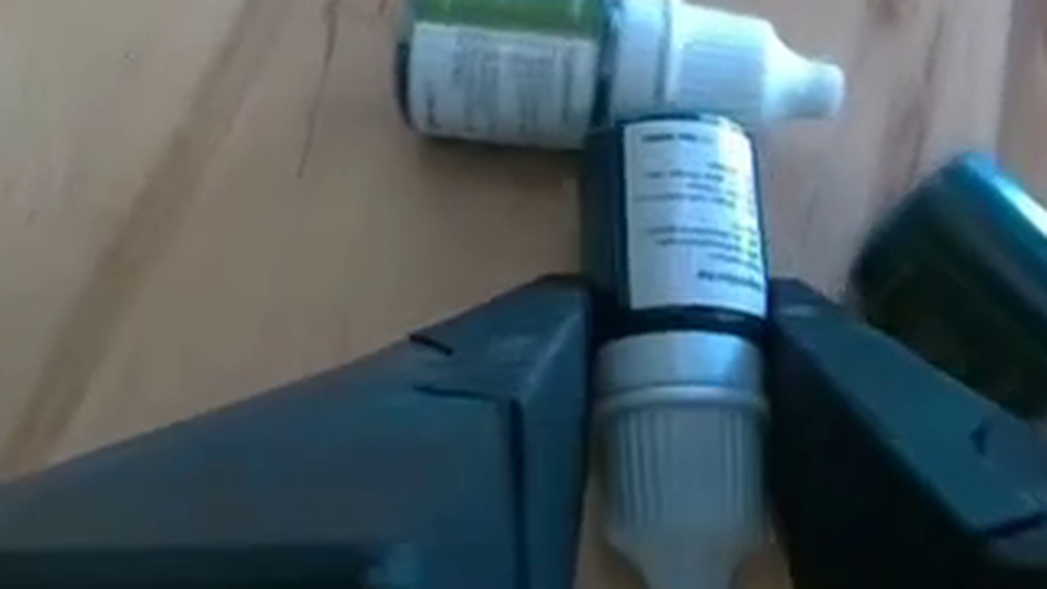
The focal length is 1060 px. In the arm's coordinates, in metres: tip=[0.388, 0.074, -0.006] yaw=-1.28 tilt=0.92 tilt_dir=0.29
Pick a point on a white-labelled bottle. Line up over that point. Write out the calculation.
White-labelled bottle: pixel (681, 219)
Spot straight below the gripper: (684, 324)
Error right in the image ≈ -0.002 m
Error up in the image ≈ 0.005 m
Image right, in the arm's axes = (cos(yaw), sin(yaw)) = (cos(-1.28), sin(-1.28)) = (0.287, -0.958)
Image up, in the arm's axes = (-sin(yaw), cos(yaw)) = (0.958, 0.287)
Move = error right * image right + error up * image up = -0.002 * (0.287, -0.958) + 0.005 * (0.958, 0.287) = (0.004, 0.003) m
New position = tip + move = (0.388, 0.074) + (0.004, 0.003) = (0.392, 0.077) m
Length of the move = sqrt(0.004^2 + 0.003^2) = 0.005 m
Lined up already (within 0.02 m)? 0.005 < 0.02, so yes
